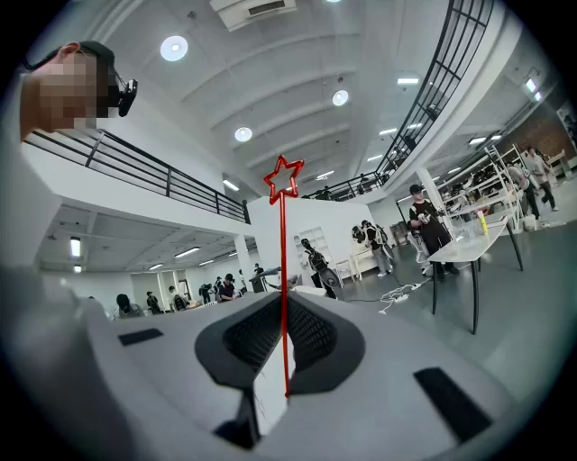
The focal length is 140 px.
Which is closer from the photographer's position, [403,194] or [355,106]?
[355,106]

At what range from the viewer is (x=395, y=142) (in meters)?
3.553

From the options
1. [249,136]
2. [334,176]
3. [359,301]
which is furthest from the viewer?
[334,176]

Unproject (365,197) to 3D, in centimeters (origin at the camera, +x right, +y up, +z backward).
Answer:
(335.3, 126.9, -532.8)

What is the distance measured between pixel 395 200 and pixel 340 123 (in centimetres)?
465.8

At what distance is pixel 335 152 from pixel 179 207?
7.801m

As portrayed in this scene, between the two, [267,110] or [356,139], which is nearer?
[267,110]

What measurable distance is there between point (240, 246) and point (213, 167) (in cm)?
302.6

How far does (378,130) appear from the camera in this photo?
5.005m

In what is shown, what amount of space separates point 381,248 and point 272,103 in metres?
5.816

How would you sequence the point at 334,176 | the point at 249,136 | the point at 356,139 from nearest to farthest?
the point at 249,136 < the point at 356,139 < the point at 334,176

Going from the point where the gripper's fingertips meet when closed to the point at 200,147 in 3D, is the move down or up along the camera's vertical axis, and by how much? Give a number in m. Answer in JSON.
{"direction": "up", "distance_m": 2.647}

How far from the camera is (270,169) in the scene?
274.71 inches

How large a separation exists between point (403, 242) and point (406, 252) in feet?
6.360

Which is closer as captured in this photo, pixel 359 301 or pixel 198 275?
pixel 359 301

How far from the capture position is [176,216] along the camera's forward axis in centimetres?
208.8

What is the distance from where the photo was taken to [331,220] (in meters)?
4.162

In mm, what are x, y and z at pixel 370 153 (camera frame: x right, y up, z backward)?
(4879, 4311, -6681)

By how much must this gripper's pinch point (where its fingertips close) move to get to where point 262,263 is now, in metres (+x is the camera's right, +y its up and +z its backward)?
(-0.834, -1.186, -4.416)

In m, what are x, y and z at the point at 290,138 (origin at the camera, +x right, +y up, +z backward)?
(0.147, 3.988, -5.477)

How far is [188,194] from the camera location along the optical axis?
117.00 inches

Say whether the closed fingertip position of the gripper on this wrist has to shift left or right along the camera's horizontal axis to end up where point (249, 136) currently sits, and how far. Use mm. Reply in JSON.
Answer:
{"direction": "left", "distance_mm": 1152}

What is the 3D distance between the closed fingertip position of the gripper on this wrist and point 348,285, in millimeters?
3883

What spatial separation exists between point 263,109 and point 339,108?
3.160 m

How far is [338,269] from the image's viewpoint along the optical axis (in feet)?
11.922

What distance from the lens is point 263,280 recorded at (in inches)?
122.38

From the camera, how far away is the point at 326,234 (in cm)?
408.8
